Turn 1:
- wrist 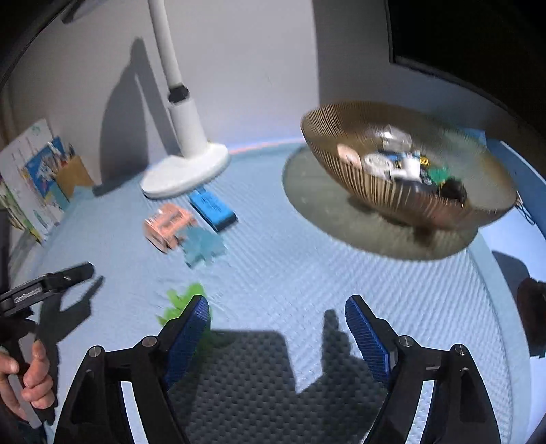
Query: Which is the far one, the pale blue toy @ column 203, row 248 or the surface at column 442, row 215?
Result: The pale blue toy @ column 203, row 248
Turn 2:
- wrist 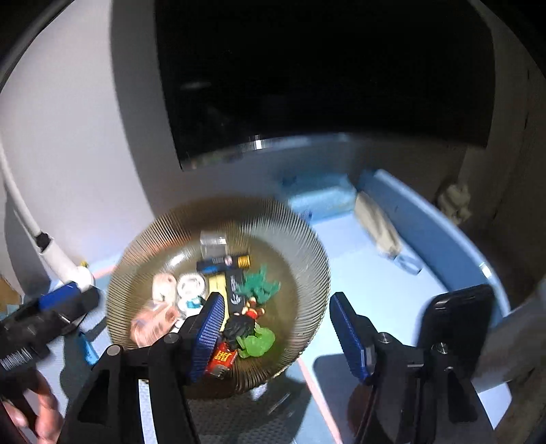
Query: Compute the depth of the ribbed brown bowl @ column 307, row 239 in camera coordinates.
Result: 9.7 inches
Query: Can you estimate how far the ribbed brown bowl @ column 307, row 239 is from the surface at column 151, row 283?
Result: 8.9 inches
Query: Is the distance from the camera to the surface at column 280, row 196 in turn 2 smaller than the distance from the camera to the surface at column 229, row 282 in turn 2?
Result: No
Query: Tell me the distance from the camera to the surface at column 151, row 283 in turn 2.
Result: 10.5 inches
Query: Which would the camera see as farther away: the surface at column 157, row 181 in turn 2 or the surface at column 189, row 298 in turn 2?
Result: The surface at column 157, row 181 in turn 2
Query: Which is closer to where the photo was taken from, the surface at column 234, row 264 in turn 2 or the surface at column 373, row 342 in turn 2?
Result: The surface at column 373, row 342 in turn 2
